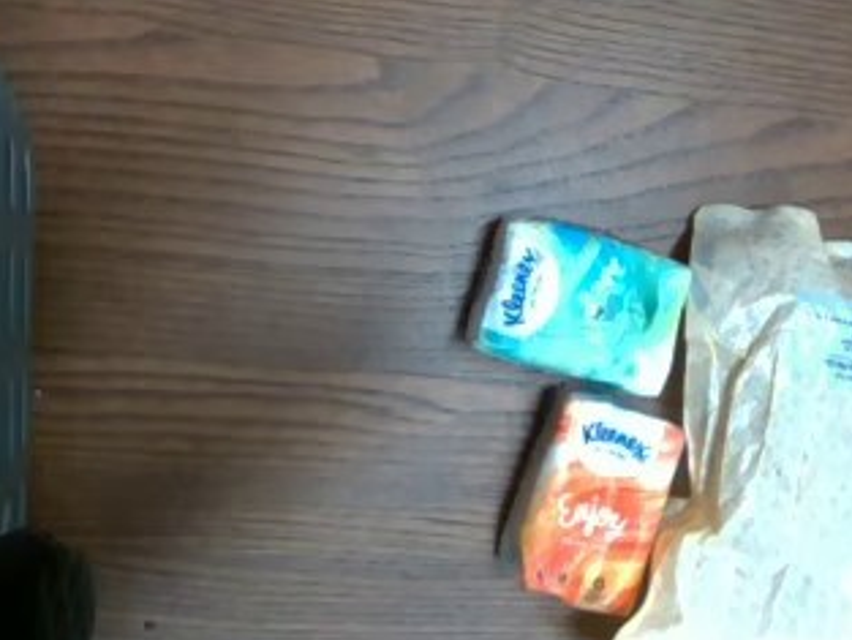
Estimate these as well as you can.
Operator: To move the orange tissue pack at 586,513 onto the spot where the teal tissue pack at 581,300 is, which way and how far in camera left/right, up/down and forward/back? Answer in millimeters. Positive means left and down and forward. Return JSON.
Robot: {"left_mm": 2, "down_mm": -80, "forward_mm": -4}
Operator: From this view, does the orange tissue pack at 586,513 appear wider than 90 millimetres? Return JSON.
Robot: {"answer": false}
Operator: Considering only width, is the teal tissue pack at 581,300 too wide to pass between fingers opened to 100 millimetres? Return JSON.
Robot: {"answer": false}
